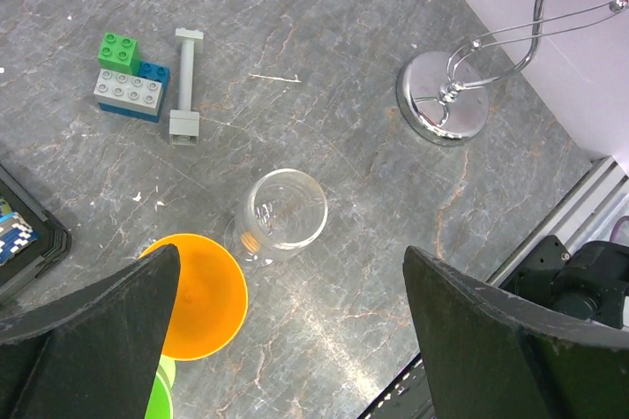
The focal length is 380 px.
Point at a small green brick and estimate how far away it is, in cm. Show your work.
Pixel: (119, 56)
Opposite edges: (116, 70), (124, 37)
Size in the image = √((124 − 116)² + (70 − 37)²) = 34 px
Real size ≈ 3.6 cm
Depth = focal length × real size ÷ size in the image = 380 × 3.6 ÷ 34 = 40.2 cm
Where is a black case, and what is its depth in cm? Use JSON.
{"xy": [7, 277], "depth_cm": 33.1}
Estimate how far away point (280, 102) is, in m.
0.496
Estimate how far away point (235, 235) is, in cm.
44.2
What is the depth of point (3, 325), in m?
0.077
